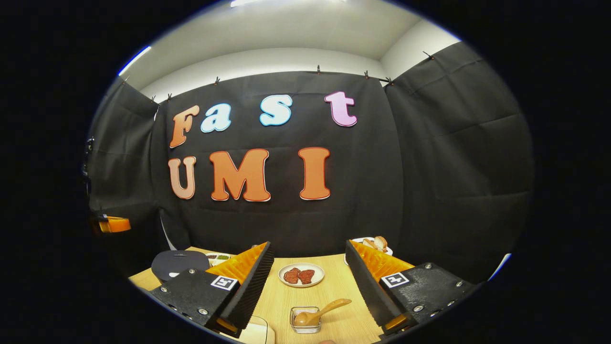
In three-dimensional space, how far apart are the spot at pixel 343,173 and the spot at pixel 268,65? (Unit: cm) 108.3
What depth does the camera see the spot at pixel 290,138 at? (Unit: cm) 81.7
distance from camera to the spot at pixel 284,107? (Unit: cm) 81.8
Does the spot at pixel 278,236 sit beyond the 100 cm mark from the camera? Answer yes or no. no
